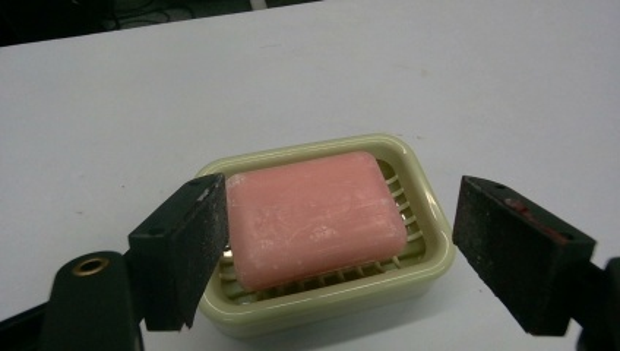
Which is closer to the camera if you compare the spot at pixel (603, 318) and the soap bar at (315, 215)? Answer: That's the spot at pixel (603, 318).
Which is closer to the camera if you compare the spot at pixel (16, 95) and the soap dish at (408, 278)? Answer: That's the soap dish at (408, 278).
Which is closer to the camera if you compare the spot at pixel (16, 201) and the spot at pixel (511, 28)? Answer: That's the spot at pixel (16, 201).
